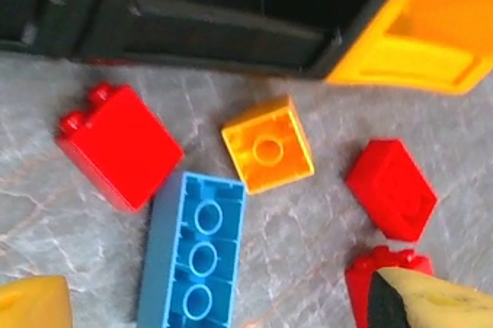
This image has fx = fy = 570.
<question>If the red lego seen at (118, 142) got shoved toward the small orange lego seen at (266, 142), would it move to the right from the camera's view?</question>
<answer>yes</answer>
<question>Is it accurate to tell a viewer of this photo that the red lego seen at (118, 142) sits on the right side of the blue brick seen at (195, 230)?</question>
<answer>no</answer>
